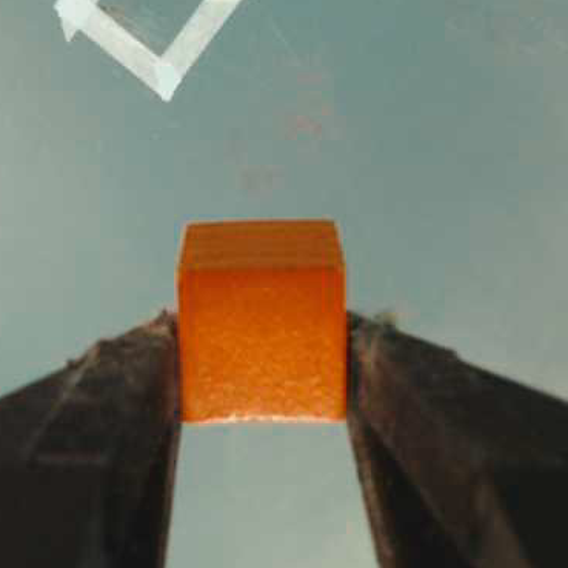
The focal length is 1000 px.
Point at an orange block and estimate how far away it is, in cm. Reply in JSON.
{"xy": [262, 287], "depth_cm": 13.5}
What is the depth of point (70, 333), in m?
0.465
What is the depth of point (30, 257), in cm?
45.4
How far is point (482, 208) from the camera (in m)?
0.426
